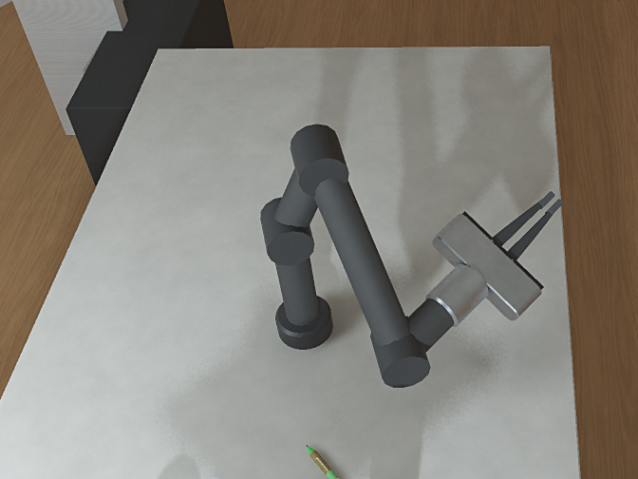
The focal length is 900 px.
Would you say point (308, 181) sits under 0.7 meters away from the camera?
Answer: no
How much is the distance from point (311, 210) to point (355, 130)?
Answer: 0.50 meters
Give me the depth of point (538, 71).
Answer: 1.58 meters
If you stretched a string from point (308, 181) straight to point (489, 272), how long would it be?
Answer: 0.25 meters
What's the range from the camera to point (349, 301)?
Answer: 1.26 meters
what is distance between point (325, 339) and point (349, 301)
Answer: 0.08 meters
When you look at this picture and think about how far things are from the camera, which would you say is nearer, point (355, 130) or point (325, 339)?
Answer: point (325, 339)
